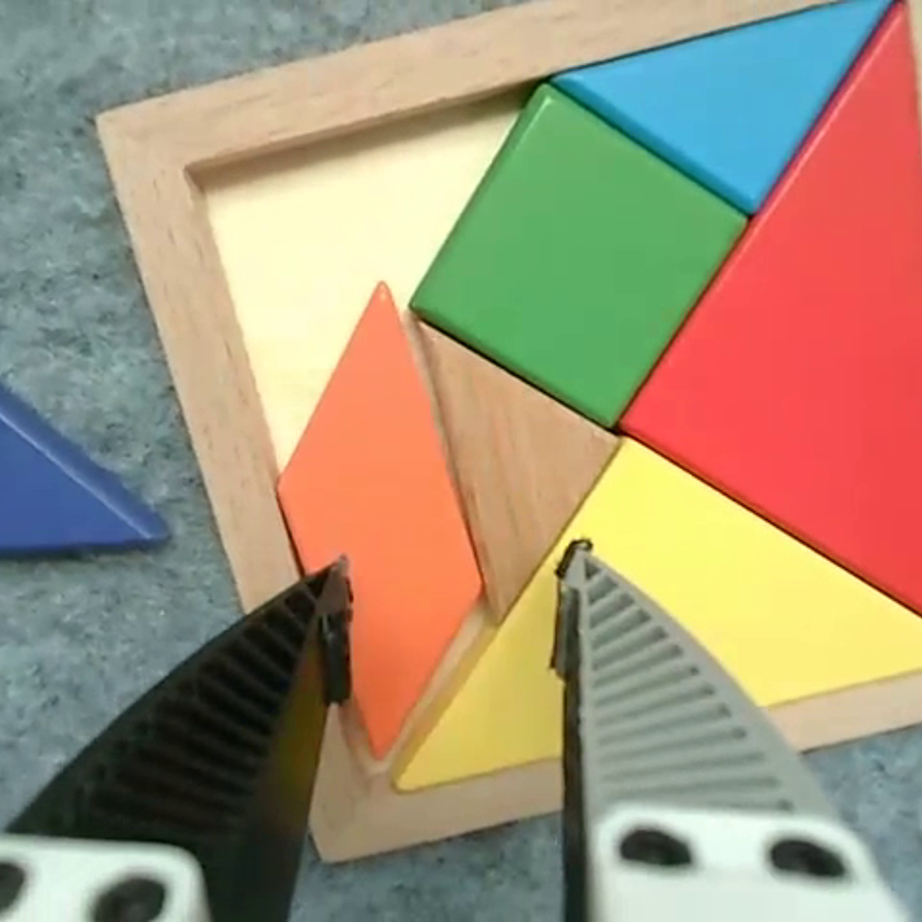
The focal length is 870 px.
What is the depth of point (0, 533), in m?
0.129
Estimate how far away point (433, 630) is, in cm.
13.6
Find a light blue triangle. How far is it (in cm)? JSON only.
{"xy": [725, 95], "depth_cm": 12.0}
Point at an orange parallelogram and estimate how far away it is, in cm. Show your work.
Pixel: (381, 500)
Opposite edges: (295, 544), (458, 498)
Size in the image = sqrt((458 - 295)^2 + (544 - 498)^2) = 169 px
Physical size ≈ 2.6 cm
Depth = focal length * physical size / size in the image = 870 * 2.6 / 169 = 13.4 cm
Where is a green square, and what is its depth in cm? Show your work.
Pixel: (575, 248)
Opposite edges: (511, 372), (645, 148)
Size in the image = sqrt((645 - 511)^2 + (372 - 148)^2) = 261 px
Physical size ≈ 3.6 cm
Depth = focal length * physical size / size in the image = 870 * 3.6 / 261 = 12.0 cm
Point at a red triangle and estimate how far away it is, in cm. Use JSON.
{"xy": [823, 402], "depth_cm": 12.9}
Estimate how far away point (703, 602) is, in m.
0.135
